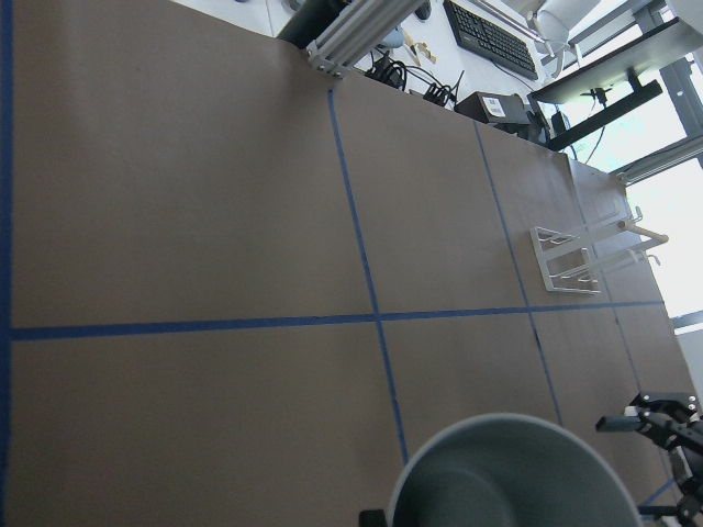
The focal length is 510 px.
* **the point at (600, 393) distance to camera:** 101 centimetres.
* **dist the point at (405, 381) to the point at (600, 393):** 56 centimetres.
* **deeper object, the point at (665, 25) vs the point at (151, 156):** The point at (665, 25).
